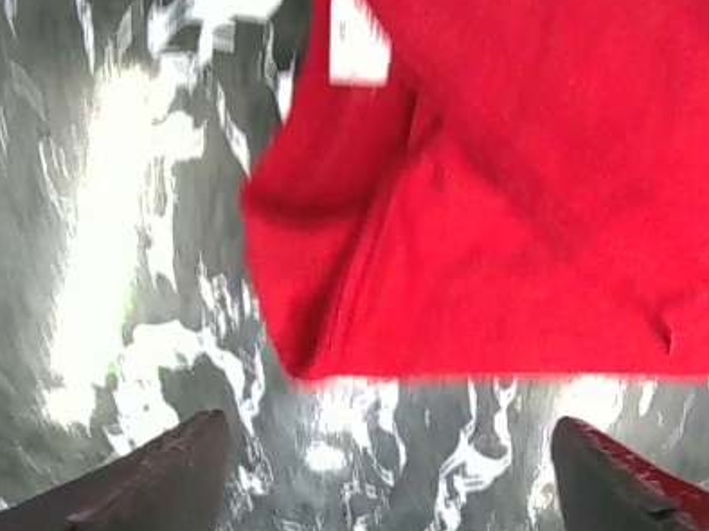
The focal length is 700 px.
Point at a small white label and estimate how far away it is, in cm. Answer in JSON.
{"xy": [357, 49], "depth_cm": 23.4}
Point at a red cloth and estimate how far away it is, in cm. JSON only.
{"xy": [661, 143], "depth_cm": 26.4}
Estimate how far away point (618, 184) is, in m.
0.266
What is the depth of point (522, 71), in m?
0.245
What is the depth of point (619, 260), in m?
0.279
